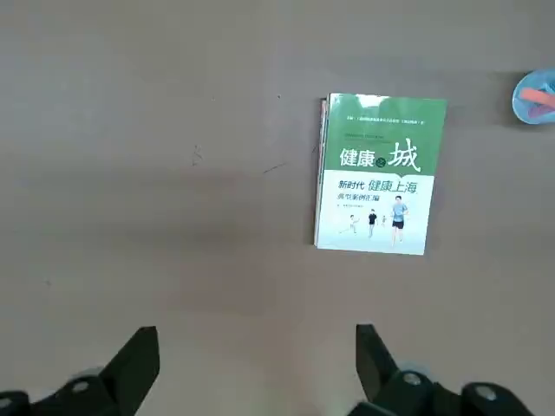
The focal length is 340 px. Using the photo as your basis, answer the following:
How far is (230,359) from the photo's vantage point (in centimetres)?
62.2

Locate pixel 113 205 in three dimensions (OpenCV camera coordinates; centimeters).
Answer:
(-27.9, -0.6, 56.4)

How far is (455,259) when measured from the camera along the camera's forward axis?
58.7 cm

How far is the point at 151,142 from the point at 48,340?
41.7 cm

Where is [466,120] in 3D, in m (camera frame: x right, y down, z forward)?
(0.303, -0.143, 0.539)

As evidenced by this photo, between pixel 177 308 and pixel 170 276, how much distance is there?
6.0 centimetres

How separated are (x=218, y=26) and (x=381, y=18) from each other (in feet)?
0.82

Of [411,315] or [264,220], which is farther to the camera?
[411,315]

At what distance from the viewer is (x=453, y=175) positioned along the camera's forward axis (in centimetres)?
55.7

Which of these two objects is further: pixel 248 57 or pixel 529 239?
pixel 529 239

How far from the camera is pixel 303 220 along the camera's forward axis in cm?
57.0

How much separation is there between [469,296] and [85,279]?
68.7cm

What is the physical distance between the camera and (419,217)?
0.53 m

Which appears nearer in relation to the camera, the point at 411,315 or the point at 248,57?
the point at 248,57

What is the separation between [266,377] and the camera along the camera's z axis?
2.065ft

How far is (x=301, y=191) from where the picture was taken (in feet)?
1.84

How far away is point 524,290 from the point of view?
59.9cm

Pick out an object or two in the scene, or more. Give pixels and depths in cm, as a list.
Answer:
- green-and-white book [380, 174]: 51.5 cm
